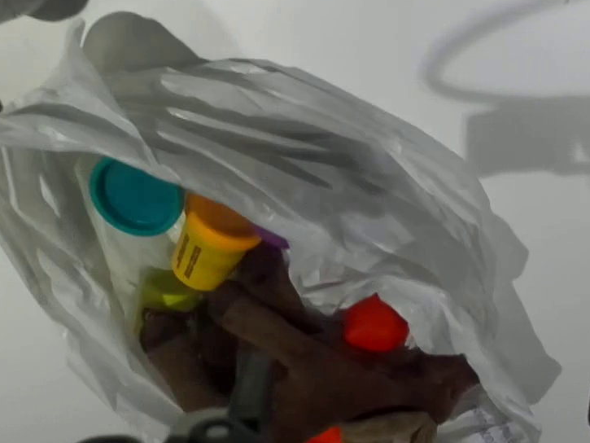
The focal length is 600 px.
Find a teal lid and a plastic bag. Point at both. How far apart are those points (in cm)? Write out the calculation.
Teal lid: at (137, 200), depth ~ 32.8 cm
Plastic bag: at (234, 127), depth ~ 34.6 cm
Difference across the image ~ 6.8 cm
Depth difference = 34.6 - 32.8 = 1.8 cm
Distance = sqrt(difference across the image**2 + depth difference**2) = sqrt(6.8**2 + 1.8**2) = 7.0 cm
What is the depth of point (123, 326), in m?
0.353
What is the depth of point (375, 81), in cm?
33.2
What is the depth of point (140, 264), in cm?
41.2
